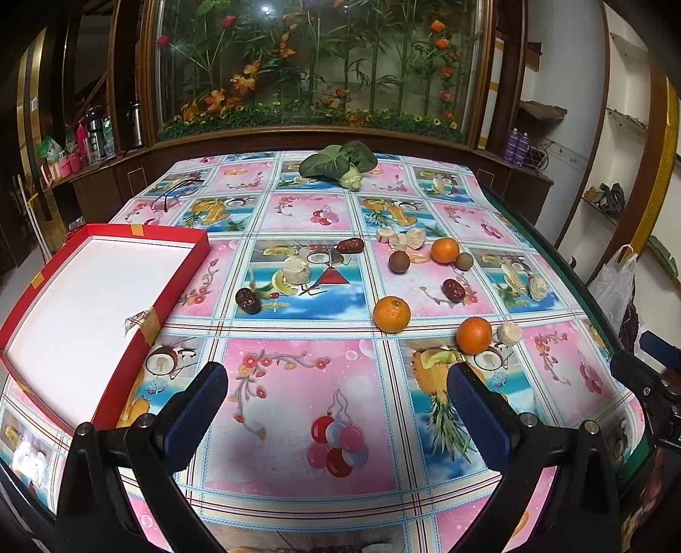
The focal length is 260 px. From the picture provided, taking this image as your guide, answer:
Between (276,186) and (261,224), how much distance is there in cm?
14.6

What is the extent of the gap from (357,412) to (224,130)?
1.386 meters

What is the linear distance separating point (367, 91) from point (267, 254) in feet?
4.142

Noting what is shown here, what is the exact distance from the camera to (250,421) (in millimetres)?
158

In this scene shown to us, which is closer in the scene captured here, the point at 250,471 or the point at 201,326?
the point at 250,471

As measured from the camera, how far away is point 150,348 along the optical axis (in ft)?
0.609

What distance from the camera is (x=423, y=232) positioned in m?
0.314

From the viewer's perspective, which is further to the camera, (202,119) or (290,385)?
(202,119)

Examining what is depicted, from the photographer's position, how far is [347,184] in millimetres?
446

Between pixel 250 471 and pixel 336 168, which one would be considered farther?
pixel 336 168

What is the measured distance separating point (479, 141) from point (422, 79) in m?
0.539

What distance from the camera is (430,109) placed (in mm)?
1133

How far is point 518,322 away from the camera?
24.3cm

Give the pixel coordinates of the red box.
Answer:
(84, 298)

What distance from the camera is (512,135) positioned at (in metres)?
1.056

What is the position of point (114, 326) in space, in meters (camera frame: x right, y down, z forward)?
(-0.221, 0.038, 0.188)

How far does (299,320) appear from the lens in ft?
0.752

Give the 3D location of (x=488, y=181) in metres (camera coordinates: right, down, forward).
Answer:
(0.861, -0.611, 1.233)
